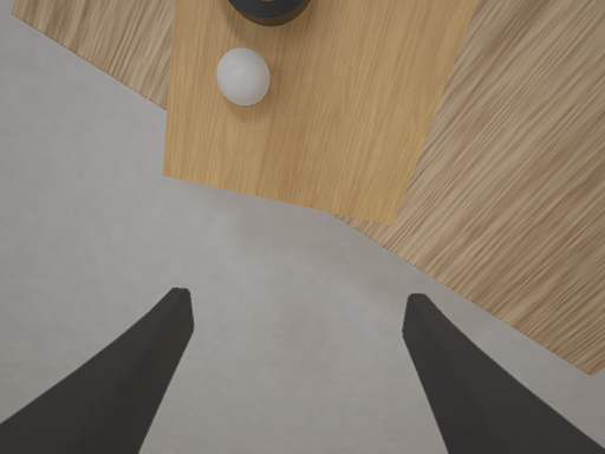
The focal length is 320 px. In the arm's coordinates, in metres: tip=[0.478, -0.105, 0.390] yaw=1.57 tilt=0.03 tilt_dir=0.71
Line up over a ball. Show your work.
Ball: at (242, 76)
Going straight down, the gripper lands at: (297, 143)
Error right in the image ≈ -0.057 m
Error up in the image ≈ 0.074 m
Image right, in the arm's axes = (cos(yaw), sin(yaw)) = (cos(1.57), sin(1.57)) = (0.001, 1.000)
Image up, in the arm's axes = (-sin(yaw), cos(yaw)) = (-1.000, 0.001)
Move = error right × image right + error up × image up = -0.057 × (0.001, 1.000) + 0.074 × (-1.000, 0.001) = (-0.074, -0.057) m
Target = tip + move = (0.478, -0.105) + (-0.074, -0.057) = (0.404, -0.162) m
Length of the move = √((-0.074)² + (-0.057)²) = 0.093 m
Lined up before the move (within 0.02 m)? 0.093 ≥ 0.02, so no
